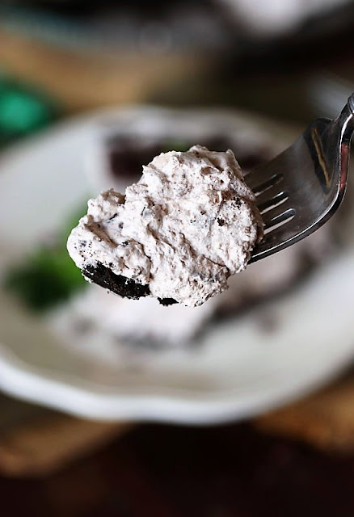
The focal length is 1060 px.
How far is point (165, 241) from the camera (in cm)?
27.2
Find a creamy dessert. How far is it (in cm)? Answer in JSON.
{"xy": [171, 229], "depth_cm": 27.3}
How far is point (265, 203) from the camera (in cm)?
28.9
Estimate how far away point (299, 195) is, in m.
0.287
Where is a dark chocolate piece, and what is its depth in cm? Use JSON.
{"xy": [115, 282], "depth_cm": 27.1}
